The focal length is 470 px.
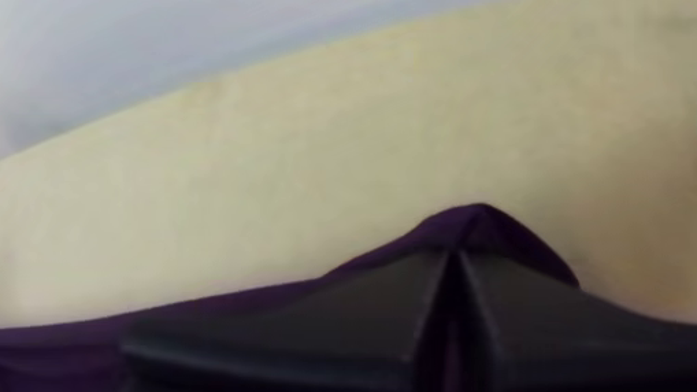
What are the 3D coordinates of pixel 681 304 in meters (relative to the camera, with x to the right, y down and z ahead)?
(0.120, 0.046, 0.141)

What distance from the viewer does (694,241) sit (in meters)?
0.146

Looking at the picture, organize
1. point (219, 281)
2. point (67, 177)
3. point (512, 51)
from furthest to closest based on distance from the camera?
1. point (67, 177)
2. point (219, 281)
3. point (512, 51)

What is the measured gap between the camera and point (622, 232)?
0.163 meters

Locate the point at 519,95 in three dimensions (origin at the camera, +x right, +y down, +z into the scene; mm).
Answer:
(80, -47, 208)

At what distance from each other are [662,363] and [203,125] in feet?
1.027

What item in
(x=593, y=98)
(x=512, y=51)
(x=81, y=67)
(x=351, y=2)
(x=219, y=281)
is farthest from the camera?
(x=81, y=67)

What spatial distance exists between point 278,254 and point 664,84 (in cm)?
20.5

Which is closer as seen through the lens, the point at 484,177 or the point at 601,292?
the point at 601,292

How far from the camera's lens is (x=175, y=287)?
10.56 inches

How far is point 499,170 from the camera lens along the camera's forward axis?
19.9 centimetres

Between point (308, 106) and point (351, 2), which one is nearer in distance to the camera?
point (308, 106)

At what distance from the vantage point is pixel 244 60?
0.421 metres

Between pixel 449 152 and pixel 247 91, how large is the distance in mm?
154

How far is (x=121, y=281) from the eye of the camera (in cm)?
29.7

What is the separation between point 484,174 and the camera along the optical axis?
0.202m

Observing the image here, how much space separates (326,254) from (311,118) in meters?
0.082

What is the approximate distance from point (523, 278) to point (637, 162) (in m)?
0.134

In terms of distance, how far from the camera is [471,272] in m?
0.079

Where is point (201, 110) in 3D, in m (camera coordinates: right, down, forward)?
(-0.106, -0.057, 0.321)

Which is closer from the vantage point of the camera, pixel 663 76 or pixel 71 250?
pixel 663 76

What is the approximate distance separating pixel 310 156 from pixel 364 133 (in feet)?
0.110

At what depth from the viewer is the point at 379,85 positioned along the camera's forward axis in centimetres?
25.1
